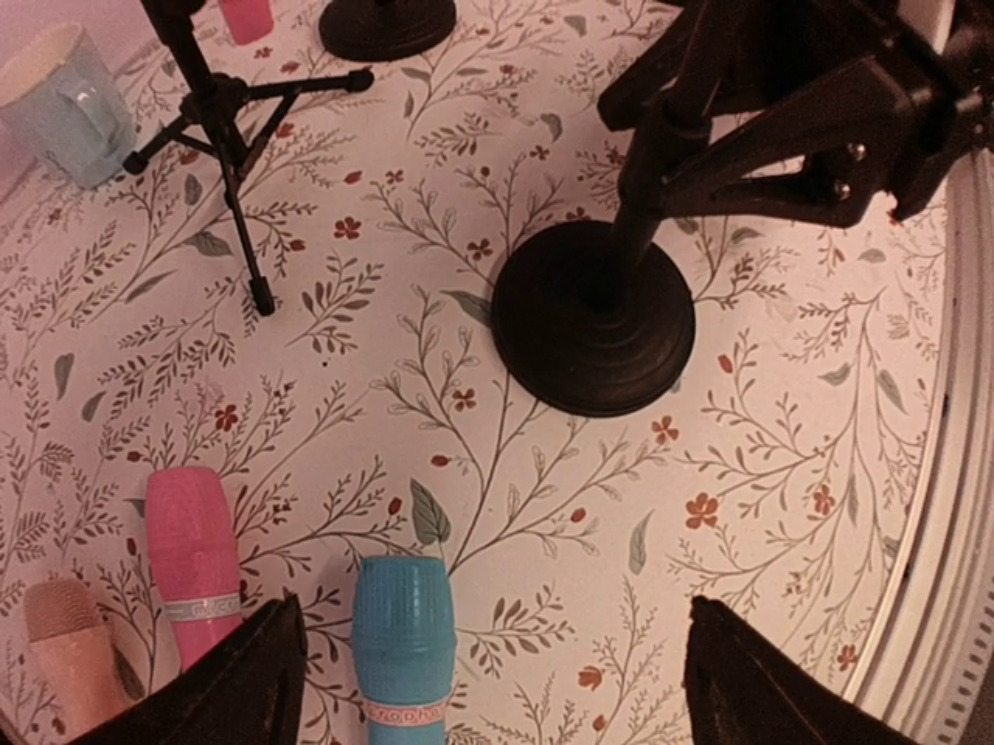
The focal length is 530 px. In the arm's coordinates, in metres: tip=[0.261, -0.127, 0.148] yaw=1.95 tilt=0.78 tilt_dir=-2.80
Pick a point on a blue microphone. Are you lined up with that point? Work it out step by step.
Blue microphone: pixel (401, 616)
Going straight down, the gripper lands at: (483, 581)
Gap right in the picture ≈ -0.033 m
Gap up in the picture ≈ -0.013 m
Picture right, in the arm's axes = (cos(yaw), sin(yaw)) = (cos(1.95), sin(1.95)) = (-0.370, 0.929)
Picture up, in the arm's axes = (-sin(yaw), cos(yaw)) = (-0.929, -0.370)
Move = gap right × picture right + gap up × picture up = -0.033 × (-0.370, 0.929) + (-0.013) × (-0.929, -0.370) = (0.024, -0.026) m
New position = tip + move = (0.261, -0.127) + (0.024, -0.026) = (0.285, -0.153) m
Length of the move = √(0.024² + (-0.026)²) = 0.035 m
Lined up (within 0.02 m)? 0.035 ≥ 0.02, so no
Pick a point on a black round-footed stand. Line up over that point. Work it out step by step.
Black round-footed stand: pixel (361, 30)
Going straight down, the gripper lands at: (483, 581)
Gap right in the picture ≈ -0.098 m
Gap up in the picture ≈ 0.374 m
Picture right, in the arm's axes = (cos(yaw), sin(yaw)) = (cos(1.95), sin(1.95)) = (-0.370, 0.929)
Picture up, in the arm's axes = (-sin(yaw), cos(yaw)) = (-0.929, -0.370)
Move = gap right × picture right + gap up × picture up = -0.098 × (-0.370, 0.929) + 0.374 × (-0.929, -0.370) = (-0.311, -0.229) m
New position = tip + move = (0.261, -0.127) + (-0.311, -0.229) = (-0.050, -0.356) m
Length of the move = √((-0.311)² + (-0.229)²) = 0.386 m
Lined up to begin with (within 0.02 m)? 0.386 ≥ 0.02, so no
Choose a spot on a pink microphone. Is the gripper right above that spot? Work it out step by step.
Pink microphone: pixel (188, 516)
Going straight down, the gripper lands at: (483, 581)
Gap right in the picture ≈ -0.130 m
Gap up in the picture ≈ 0.022 m
Picture right, in the arm's axes = (cos(yaw), sin(yaw)) = (cos(1.95), sin(1.95)) = (-0.370, 0.929)
Picture up, in the arm's axes = (-sin(yaw), cos(yaw)) = (-0.929, -0.370)
Move = gap right × picture right + gap up × picture up = -0.130 × (-0.370, 0.929) + 0.022 × (-0.929, -0.370) = (0.028, -0.129) m
New position = tip + move = (0.261, -0.127) + (0.028, -0.129) = (0.289, -0.256) m
Length of the move = √(0.028² + (-0.129)²) = 0.132 m
Lined up (within 0.02 m)? 0.132 ≥ 0.02, so no
